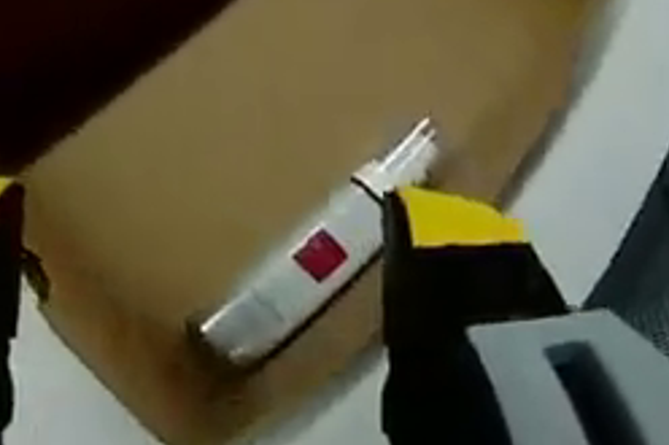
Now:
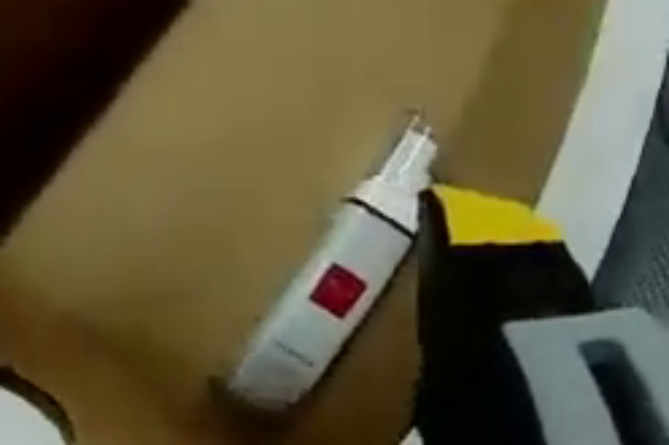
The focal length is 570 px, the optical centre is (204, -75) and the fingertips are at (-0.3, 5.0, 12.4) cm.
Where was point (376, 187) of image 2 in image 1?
[377, 172]
